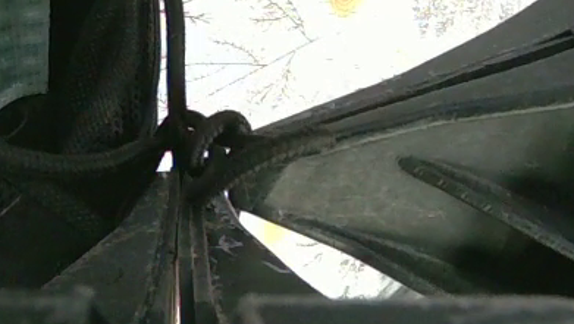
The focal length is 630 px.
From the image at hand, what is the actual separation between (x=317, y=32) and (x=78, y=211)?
24.2cm

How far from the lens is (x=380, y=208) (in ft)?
0.454

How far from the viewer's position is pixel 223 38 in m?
0.279

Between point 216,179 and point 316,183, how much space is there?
21 mm

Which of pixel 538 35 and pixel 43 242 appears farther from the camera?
pixel 538 35

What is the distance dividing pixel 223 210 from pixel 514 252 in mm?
70

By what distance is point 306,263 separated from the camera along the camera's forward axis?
1.231ft

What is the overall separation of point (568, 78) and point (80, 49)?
100 millimetres

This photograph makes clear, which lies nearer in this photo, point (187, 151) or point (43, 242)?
point (43, 242)

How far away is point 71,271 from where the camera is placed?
0.279ft

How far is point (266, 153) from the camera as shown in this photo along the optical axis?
0.413ft

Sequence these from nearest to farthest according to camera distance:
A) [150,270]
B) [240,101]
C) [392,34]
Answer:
[150,270] < [240,101] < [392,34]

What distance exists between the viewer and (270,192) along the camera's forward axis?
133 millimetres

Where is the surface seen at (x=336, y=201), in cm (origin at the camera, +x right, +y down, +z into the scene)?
(1.0, 0.8, 13.6)

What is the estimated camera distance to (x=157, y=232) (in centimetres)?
10.1

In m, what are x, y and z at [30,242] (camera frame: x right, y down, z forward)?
(-0.045, 0.014, 0.108)

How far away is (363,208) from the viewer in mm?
138

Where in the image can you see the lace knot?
[204,141]
